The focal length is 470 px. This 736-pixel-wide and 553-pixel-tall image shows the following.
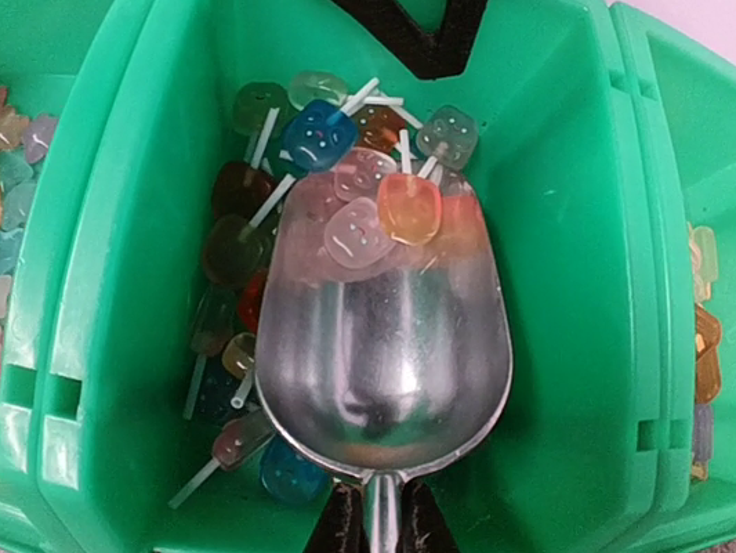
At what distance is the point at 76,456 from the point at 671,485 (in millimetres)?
117

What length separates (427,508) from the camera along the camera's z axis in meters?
0.077

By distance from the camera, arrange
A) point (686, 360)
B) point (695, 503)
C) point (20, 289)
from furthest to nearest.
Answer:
point (695, 503), point (686, 360), point (20, 289)

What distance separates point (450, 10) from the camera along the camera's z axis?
10.8cm

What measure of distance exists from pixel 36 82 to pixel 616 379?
0.727ft

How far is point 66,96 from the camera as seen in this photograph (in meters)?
0.151

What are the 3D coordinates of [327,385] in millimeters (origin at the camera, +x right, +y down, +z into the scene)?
(-8, 22, 92)

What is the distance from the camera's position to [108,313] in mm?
72

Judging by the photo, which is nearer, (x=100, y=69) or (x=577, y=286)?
(x=100, y=69)

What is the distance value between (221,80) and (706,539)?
0.758ft

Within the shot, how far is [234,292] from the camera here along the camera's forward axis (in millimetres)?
141

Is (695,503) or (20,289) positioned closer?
(20,289)

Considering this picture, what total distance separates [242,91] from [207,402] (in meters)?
0.100

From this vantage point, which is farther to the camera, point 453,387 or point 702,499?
point 702,499

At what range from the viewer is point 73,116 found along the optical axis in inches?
3.00

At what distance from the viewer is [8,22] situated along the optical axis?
11.9 centimetres

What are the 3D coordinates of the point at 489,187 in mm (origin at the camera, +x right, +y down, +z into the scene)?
(45, -33, 170)

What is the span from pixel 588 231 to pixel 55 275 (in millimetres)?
116

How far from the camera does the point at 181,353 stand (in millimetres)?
124

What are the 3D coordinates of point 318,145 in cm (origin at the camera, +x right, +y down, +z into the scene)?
(-1.4, -3.7, 12.9)

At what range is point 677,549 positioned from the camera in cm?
12.4

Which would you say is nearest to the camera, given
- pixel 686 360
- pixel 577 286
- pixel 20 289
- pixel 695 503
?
pixel 20 289
